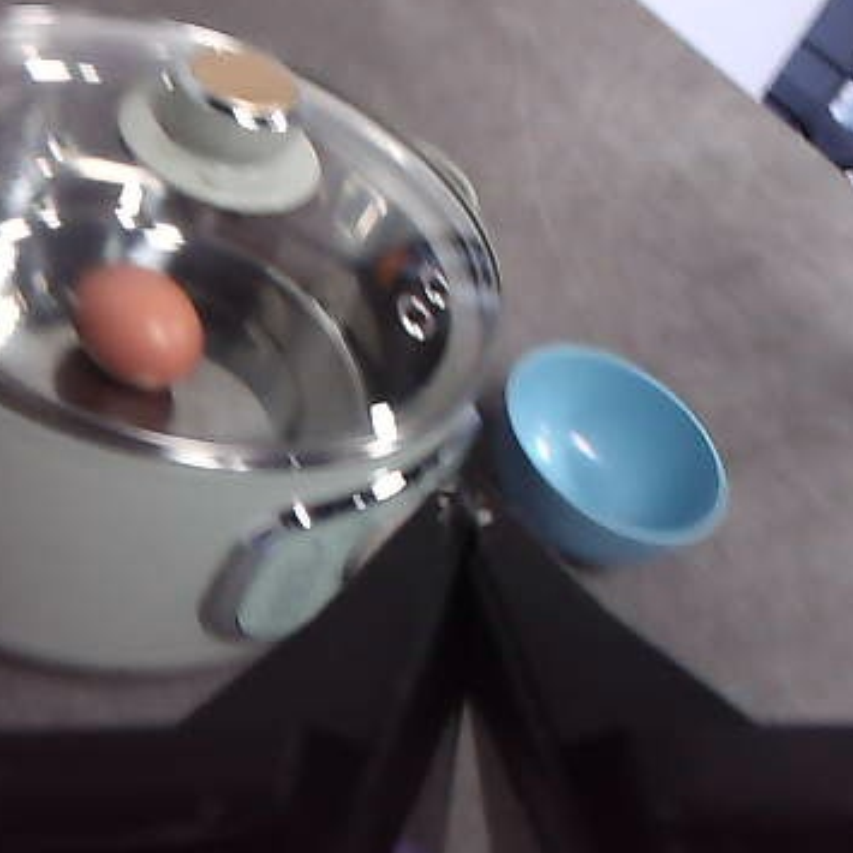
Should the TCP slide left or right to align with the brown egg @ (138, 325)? left
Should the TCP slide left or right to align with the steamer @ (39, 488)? left
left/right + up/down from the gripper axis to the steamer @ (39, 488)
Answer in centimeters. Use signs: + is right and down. (-11.9, 8.7)
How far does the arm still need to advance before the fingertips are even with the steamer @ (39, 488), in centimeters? 15.6
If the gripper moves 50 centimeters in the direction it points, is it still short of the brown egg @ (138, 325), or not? Nope.
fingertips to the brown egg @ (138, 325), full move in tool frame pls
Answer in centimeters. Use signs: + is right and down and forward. (-12.3, 8.3, 26.9)
